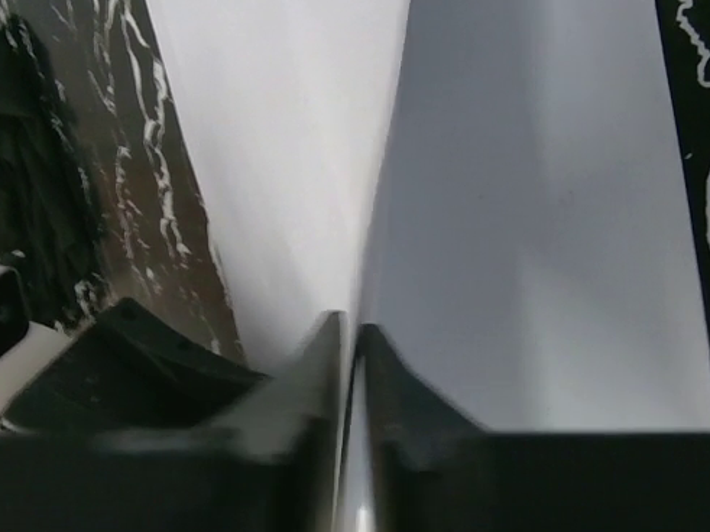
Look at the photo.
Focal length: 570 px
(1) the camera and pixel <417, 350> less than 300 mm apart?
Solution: Yep.
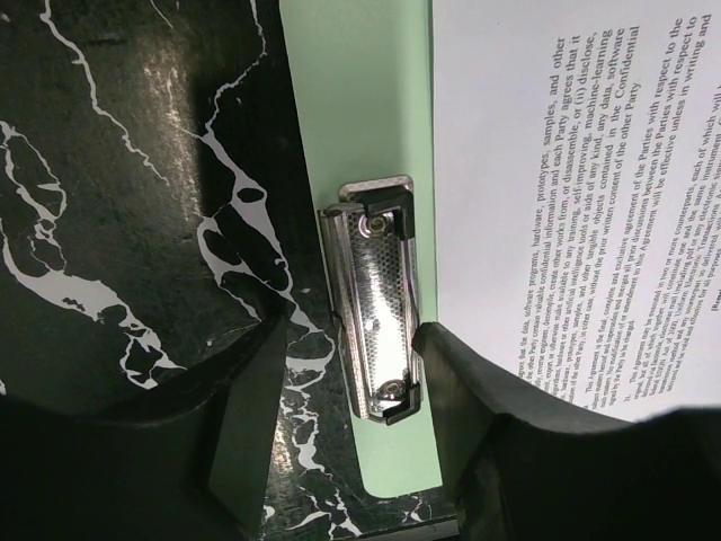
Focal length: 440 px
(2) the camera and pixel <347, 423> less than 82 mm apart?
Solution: Nope.
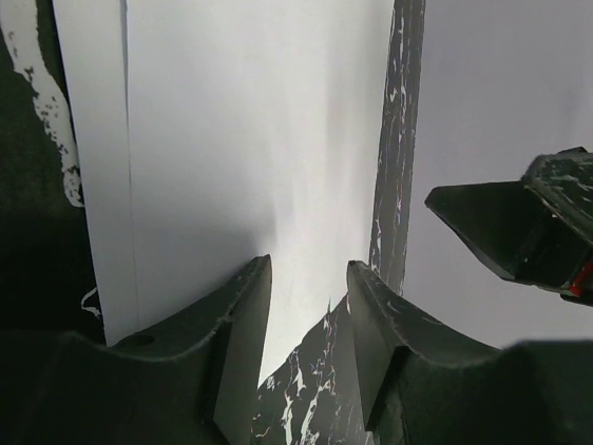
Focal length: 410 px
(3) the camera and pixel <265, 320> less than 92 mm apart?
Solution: Nope.
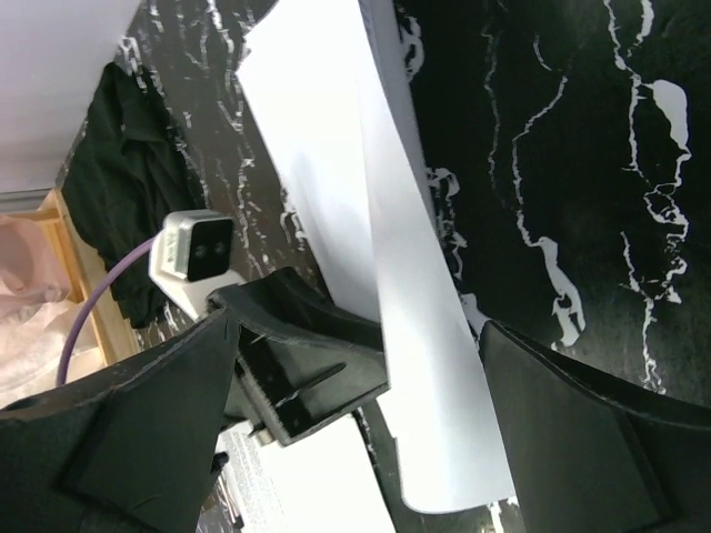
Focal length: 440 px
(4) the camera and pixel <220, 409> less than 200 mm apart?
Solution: Yep.
